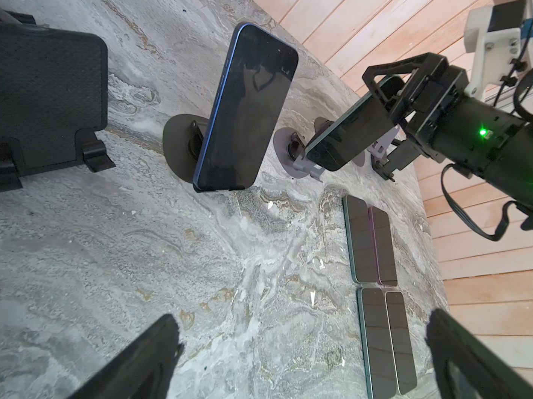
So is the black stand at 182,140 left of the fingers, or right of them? Left.
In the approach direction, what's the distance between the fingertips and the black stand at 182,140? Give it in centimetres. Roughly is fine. 20 cm.
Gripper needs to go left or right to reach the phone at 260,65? Left.
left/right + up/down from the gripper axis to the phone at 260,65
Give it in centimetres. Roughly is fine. Left 4 cm and up 7 cm.
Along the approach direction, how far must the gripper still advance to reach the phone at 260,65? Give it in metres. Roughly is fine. 0.17 m.
